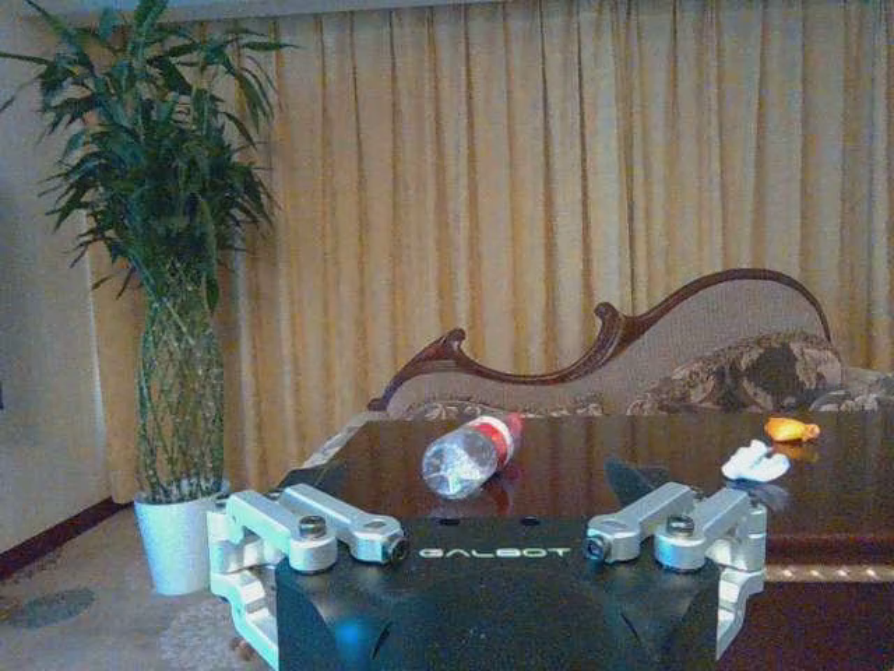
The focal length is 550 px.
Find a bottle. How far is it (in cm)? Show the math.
Pixel: (471, 455)
Endpoints: (461, 427), (489, 479)
Size in pixels = √((489 - 461)² + (479 - 427)²) = 59 px
Physical size ≈ 6.2 cm
Distance from the camera = focal length · physical size / size in pixels = 550 · 6.2 / 59 = 57.8 cm
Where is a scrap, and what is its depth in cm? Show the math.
Pixel: (755, 462)
Endpoints: (738, 449), (770, 480)
Size in pixels = √((770 - 738)² + (480 - 449)²) = 45 px
Physical size ≈ 4.4 cm
Distance from the camera = focal length · physical size / size in pixels = 550 · 4.4 / 45 = 53.8 cm
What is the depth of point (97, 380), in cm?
269.9
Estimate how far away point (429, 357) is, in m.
2.086
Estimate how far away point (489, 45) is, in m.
2.513
